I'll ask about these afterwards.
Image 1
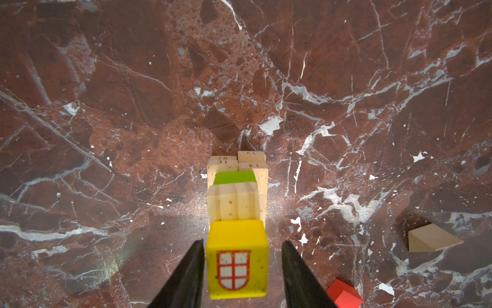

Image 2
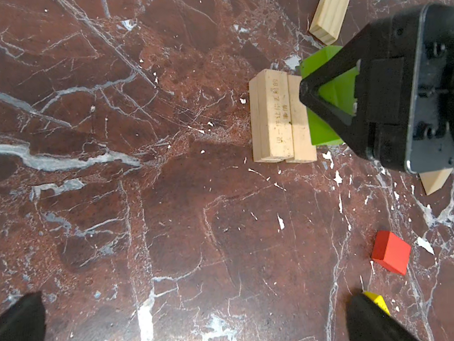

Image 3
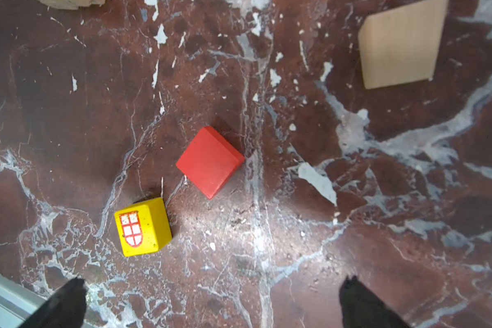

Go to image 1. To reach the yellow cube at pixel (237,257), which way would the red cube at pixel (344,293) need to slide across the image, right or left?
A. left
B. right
A. left
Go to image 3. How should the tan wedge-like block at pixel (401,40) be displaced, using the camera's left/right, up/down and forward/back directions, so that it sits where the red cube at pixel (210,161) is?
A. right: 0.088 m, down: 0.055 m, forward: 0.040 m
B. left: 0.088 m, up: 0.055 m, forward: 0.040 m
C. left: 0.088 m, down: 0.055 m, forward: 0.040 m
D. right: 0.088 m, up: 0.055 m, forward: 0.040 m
C. left: 0.088 m, down: 0.055 m, forward: 0.040 m
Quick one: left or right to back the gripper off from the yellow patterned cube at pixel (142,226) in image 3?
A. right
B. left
A. right
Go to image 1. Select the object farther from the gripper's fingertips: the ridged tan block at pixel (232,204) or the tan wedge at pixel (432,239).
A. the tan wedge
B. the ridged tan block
A. the tan wedge
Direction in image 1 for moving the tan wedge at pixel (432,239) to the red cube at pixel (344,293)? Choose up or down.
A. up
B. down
B. down
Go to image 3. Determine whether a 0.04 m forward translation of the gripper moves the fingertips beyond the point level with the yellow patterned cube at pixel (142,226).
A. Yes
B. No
B. No
